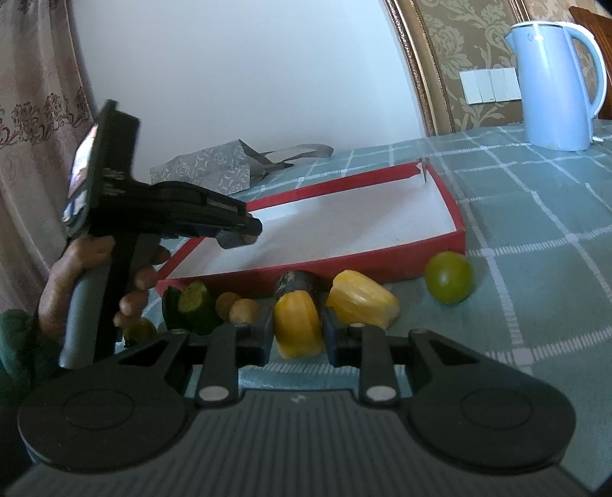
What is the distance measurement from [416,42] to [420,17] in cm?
7.8

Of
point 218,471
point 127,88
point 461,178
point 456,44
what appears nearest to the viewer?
point 218,471

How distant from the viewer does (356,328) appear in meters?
0.097

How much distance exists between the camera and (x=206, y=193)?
0.668 ft

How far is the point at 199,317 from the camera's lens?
22.7 centimetres

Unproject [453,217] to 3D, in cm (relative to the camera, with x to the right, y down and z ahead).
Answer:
(13.4, -2.2, 22.0)

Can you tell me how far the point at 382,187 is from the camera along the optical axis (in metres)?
0.364

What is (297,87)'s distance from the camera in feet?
2.529

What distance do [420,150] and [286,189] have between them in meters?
0.280

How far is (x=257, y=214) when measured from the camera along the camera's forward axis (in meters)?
0.428

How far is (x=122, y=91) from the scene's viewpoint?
0.915m

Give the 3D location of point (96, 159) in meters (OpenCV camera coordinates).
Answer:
(-0.126, -0.053, 0.141)

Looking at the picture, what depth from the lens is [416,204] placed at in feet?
1.015

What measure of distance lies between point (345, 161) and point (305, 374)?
0.514 m

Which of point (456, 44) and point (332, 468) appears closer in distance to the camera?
point (332, 468)

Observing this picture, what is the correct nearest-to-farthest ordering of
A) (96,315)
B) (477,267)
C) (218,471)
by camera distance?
(218,471) → (96,315) → (477,267)

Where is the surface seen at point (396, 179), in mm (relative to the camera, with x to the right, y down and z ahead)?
(130, -86, 357)

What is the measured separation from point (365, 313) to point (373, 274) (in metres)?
0.047

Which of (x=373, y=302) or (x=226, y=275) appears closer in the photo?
(x=373, y=302)

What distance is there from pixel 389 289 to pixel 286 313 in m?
0.112

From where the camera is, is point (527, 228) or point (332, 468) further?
point (527, 228)

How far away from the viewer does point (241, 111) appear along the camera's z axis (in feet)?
2.801

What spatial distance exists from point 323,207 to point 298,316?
0.278 meters
